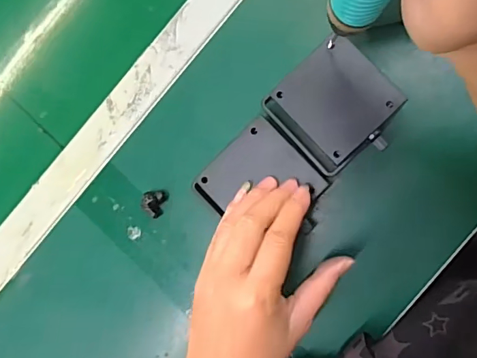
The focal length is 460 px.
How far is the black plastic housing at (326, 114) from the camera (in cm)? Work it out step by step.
Edge pixels: (293, 140), (374, 64)
Actual size ≈ 9.6 cm
Size in pixels = √((374 - 293)² + (140 - 64)²) = 111 px
Depth = focal length · actual size / size in pixels = 460 · 9.6 / 111 = 39.8 cm
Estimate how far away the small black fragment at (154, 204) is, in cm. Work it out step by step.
Edge pixels: (154, 189), (154, 218)
Actual size ≈ 2.7 cm
Size in pixels = 218 - 189 = 29 px
Depth = focal length · actual size / size in pixels = 460 · 2.7 / 29 = 42.8 cm
